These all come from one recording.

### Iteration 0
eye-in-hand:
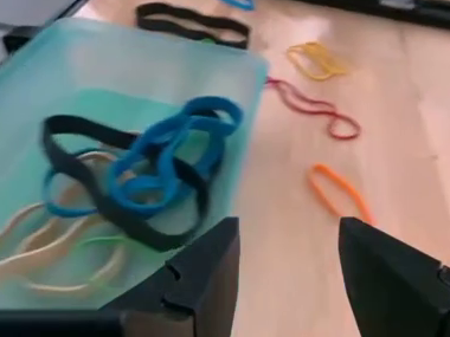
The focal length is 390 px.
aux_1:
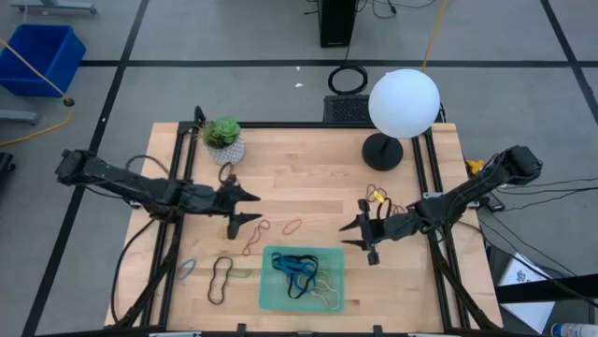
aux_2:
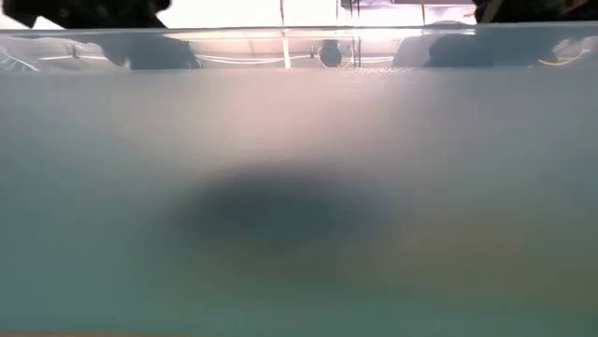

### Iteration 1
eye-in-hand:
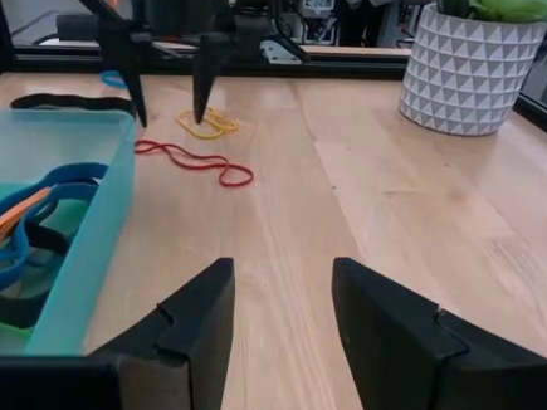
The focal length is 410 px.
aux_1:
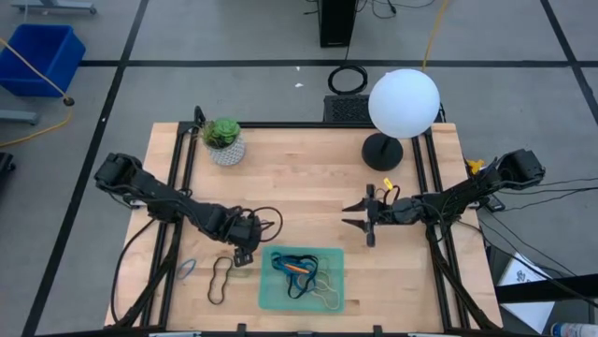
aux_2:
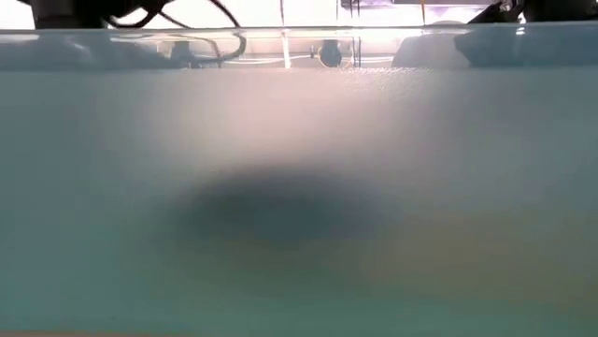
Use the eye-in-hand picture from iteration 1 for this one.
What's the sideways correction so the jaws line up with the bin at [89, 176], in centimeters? 13.2 left
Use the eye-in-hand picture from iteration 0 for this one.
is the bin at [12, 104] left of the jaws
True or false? true
